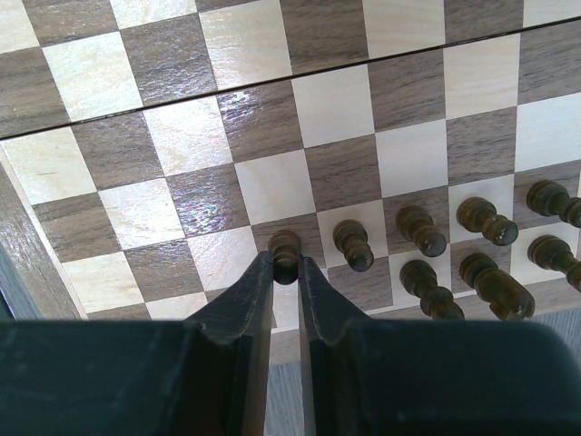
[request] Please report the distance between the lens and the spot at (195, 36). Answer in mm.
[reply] about 133 mm
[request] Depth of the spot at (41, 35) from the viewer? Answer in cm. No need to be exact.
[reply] about 13 cm
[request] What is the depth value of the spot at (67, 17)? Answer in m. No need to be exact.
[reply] about 0.13 m
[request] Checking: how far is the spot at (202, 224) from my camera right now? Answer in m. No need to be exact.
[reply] about 0.16 m
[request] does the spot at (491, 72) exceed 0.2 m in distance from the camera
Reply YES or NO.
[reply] NO
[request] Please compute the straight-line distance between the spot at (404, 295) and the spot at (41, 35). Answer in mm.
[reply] about 192 mm
